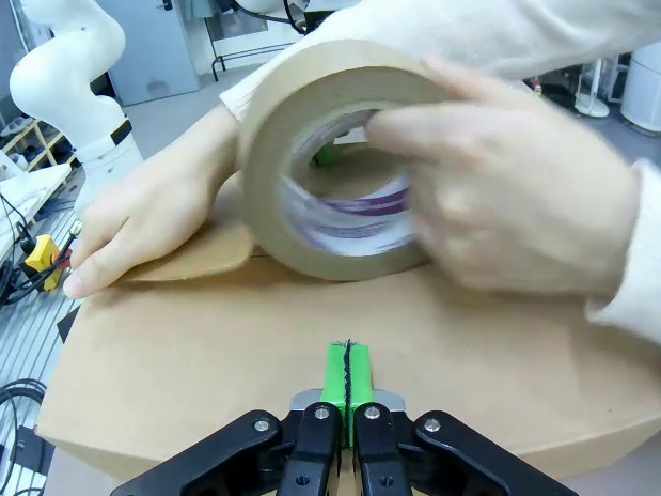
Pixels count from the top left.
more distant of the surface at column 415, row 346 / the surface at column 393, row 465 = surface at column 415, row 346
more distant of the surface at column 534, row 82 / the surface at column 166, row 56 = surface at column 166, row 56
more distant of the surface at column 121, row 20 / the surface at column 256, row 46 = surface at column 256, row 46
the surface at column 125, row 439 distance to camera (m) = 0.15
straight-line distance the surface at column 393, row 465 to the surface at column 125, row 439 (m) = 0.14
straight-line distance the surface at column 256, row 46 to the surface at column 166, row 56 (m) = 0.93
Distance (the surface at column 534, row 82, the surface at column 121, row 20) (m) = 3.64
